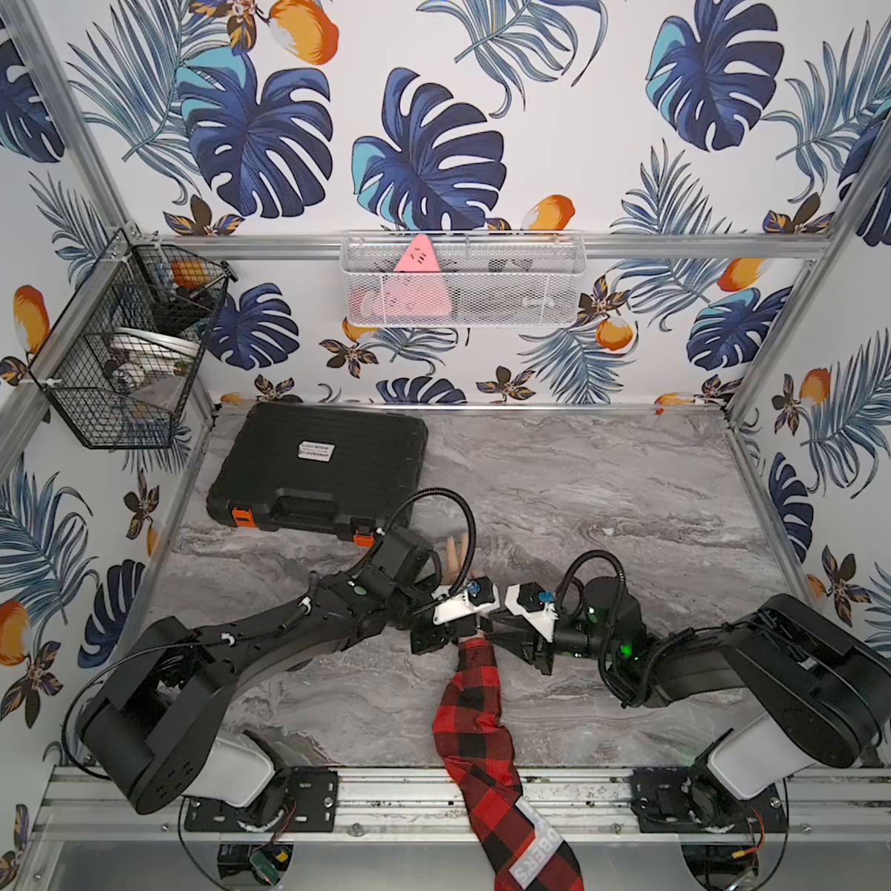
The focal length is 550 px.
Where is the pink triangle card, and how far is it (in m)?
(416, 288), 0.928 m
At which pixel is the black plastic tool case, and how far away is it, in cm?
(338, 468), 106.7 cm
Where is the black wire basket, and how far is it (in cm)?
(121, 365), 84.5 cm
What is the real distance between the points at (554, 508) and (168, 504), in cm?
77.4
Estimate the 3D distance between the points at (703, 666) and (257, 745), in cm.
52.2
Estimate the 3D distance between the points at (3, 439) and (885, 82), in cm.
125.6
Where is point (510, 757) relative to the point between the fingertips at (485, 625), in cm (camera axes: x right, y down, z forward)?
2.9, 16.5, -7.1
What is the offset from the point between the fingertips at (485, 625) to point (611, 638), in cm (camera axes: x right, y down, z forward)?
15.0, -2.1, -13.5
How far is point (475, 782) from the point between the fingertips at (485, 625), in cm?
21.0
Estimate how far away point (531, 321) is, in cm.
93.4
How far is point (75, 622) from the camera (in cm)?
83.4
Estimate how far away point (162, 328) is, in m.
0.927
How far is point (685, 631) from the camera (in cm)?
63.1
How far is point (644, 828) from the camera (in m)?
0.735
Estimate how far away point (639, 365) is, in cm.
119.3
